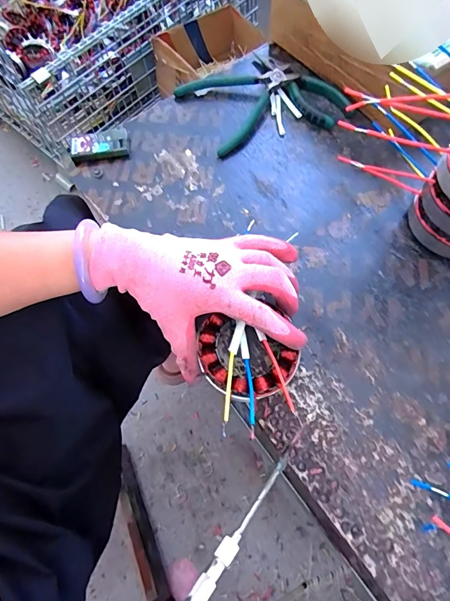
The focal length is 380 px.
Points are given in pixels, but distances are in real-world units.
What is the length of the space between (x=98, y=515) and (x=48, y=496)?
0.086 meters

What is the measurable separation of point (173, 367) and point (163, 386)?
0.633 feet

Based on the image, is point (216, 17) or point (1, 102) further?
point (1, 102)

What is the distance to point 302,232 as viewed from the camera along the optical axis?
0.397 metres

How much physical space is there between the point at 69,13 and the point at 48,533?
1.293 m

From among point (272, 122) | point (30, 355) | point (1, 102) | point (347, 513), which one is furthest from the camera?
point (1, 102)

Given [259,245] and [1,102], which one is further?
[1,102]

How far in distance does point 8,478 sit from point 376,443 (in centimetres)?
32.9

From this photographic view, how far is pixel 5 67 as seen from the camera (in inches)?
34.66

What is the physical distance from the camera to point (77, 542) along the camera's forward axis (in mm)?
410

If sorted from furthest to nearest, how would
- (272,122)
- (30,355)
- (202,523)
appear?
1. (202,523)
2. (272,122)
3. (30,355)

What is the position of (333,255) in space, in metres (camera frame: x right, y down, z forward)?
(0.111, -0.047, 0.388)

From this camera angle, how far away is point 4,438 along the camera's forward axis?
35.1 centimetres

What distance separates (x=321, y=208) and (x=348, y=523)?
0.952 feet

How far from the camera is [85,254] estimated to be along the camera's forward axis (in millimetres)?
292

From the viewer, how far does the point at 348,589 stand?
73.5 cm

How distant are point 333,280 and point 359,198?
10.5 centimetres

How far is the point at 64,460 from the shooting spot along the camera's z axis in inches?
15.84

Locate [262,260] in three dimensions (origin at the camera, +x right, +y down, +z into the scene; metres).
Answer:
(0.032, -0.034, 0.316)

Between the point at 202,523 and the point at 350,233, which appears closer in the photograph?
the point at 350,233

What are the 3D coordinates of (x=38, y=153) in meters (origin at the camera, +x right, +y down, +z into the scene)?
(-0.590, -0.467, 1.164)

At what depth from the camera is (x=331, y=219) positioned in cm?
40.2

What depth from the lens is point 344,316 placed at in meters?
0.365
